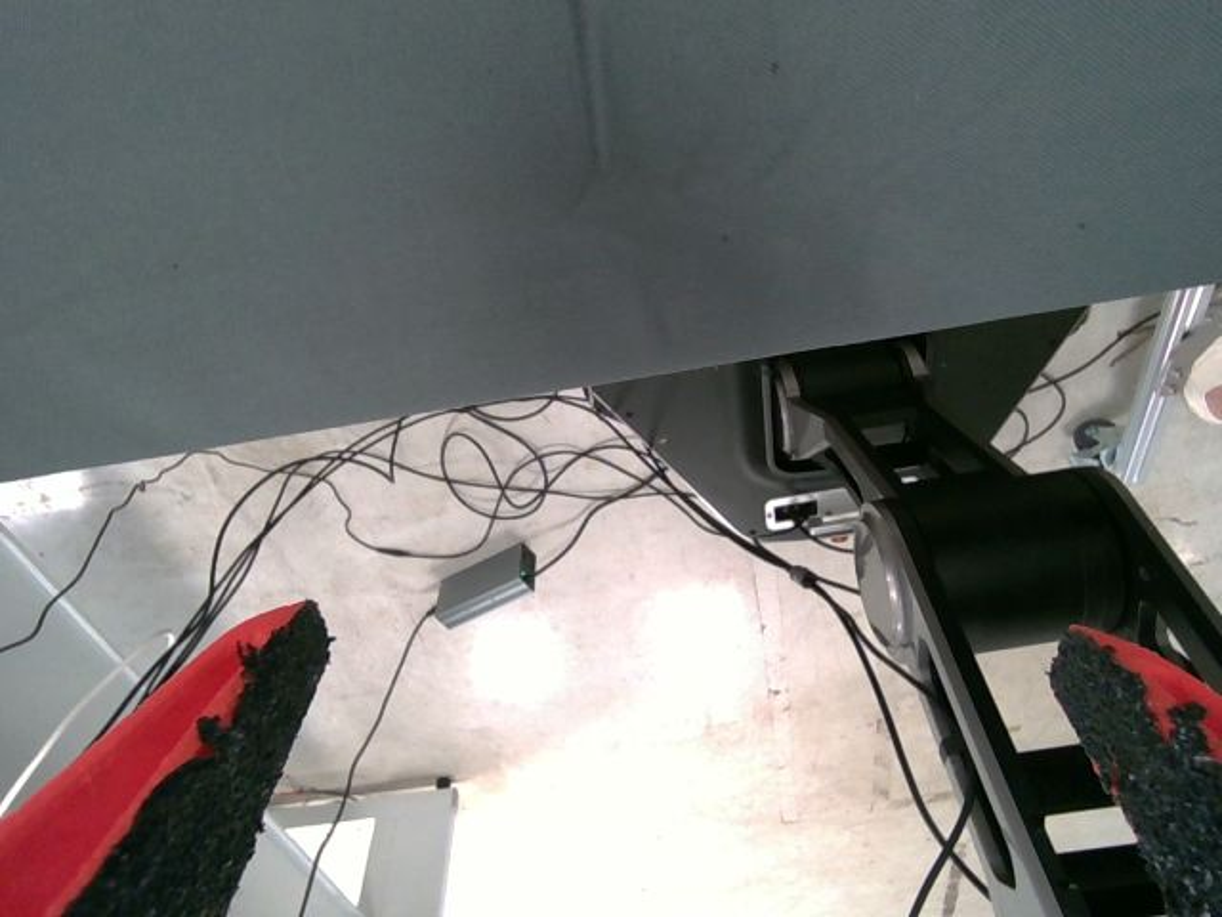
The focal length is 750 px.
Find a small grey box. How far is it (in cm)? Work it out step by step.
Position in the image: (503, 577)
Edge pixels: (437, 607), (534, 562)
Apparent span = √((534 - 437)² + (607 - 562)²) = 107 px
Physical span ≈ 19.4 cm
Distance from the camera = focal length × physical span / apparent span = 750 × 19.4 / 107 = 136.0 cm
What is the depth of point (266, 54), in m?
0.17
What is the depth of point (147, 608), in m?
1.42
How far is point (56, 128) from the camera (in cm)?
18.2
